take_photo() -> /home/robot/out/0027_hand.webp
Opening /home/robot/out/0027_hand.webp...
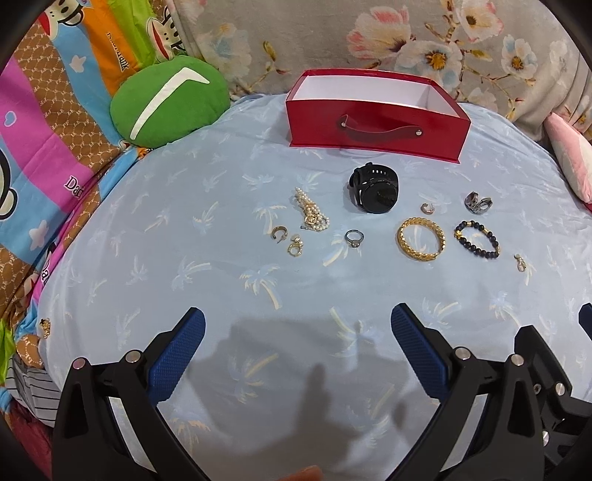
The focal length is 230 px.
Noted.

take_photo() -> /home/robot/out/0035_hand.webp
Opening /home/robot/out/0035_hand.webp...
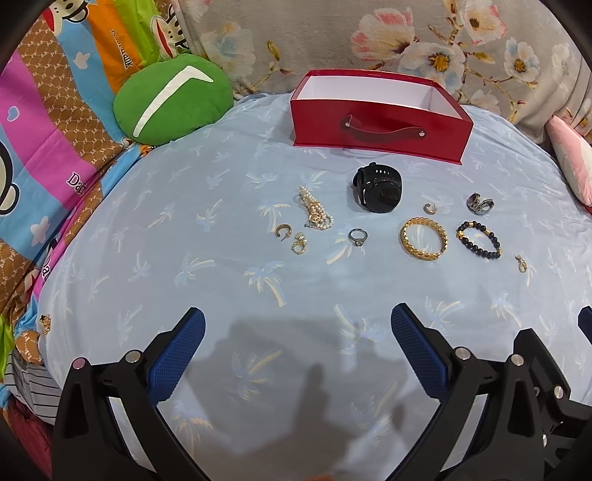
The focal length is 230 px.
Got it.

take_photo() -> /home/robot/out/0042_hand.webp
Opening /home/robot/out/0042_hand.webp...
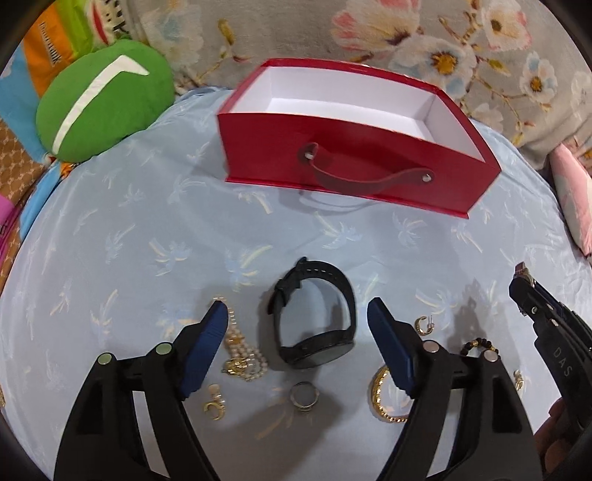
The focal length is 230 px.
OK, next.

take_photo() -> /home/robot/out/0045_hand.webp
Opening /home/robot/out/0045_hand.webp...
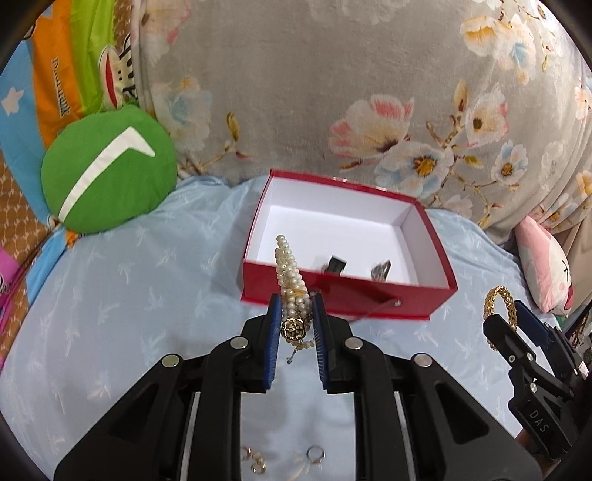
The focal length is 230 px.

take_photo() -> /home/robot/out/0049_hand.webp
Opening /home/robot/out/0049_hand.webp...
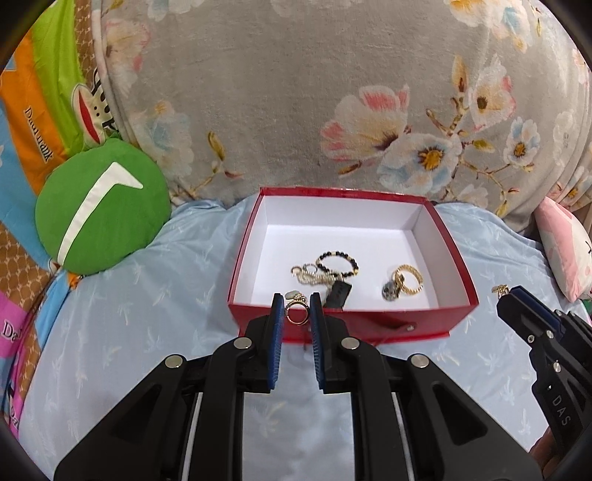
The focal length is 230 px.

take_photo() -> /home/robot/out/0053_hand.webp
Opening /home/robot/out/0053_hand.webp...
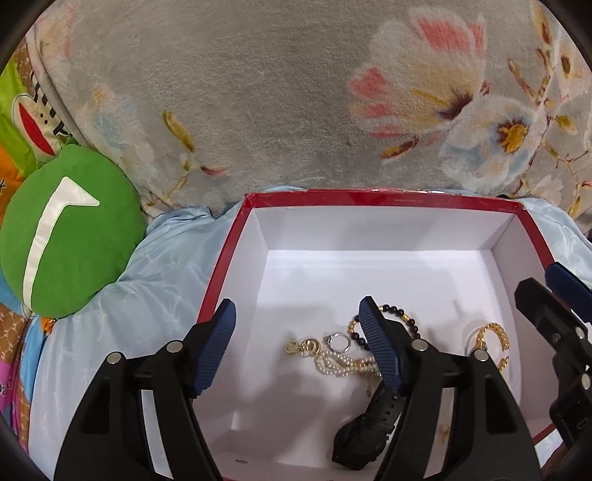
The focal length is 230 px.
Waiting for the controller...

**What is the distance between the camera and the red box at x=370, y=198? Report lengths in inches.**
8.1

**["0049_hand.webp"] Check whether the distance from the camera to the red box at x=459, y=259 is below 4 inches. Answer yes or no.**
No

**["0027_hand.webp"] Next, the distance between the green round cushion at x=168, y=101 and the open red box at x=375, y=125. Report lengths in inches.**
20.6

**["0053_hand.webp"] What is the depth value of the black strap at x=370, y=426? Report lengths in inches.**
4.7

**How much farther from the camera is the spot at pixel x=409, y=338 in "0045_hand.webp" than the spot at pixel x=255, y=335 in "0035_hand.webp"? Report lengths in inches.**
4.9

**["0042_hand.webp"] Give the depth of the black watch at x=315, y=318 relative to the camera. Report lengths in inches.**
6.7

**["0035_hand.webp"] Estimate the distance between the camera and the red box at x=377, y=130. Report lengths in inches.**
13.1

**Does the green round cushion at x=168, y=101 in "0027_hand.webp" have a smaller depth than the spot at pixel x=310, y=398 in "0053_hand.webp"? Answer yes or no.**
No

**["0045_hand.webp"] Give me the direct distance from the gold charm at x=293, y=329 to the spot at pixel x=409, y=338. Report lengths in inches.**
11.2

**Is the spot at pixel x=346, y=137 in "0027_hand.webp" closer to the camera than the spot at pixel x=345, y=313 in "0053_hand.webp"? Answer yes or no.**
No

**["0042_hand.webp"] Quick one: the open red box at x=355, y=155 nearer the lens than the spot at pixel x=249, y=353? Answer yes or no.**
No

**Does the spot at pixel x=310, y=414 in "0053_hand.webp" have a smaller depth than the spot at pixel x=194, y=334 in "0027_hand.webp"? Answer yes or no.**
No

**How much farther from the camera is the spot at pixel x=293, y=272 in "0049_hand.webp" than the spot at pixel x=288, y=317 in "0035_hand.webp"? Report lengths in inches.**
7.2

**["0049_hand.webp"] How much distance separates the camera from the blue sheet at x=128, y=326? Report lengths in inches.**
11.0

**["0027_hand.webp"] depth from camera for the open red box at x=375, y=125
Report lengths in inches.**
12.8

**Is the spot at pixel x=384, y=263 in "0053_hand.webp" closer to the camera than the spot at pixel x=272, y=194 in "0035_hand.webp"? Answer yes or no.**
Yes

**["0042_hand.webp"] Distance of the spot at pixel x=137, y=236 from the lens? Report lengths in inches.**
8.1

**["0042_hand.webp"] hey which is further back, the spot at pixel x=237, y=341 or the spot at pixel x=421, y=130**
spot at pixel x=421, y=130

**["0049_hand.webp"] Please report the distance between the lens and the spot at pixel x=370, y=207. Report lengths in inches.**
16.5

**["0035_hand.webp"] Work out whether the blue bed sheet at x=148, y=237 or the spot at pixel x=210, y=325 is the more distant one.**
blue bed sheet at x=148, y=237

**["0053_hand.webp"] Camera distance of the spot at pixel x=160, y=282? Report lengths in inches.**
10.4

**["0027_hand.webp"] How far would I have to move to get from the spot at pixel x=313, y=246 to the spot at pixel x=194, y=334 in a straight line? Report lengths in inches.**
6.5

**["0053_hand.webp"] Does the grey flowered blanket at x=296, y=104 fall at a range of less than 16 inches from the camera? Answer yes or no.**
Yes

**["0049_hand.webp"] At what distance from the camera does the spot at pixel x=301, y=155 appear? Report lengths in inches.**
17.8

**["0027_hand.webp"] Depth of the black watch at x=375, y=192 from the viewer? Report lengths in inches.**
9.7

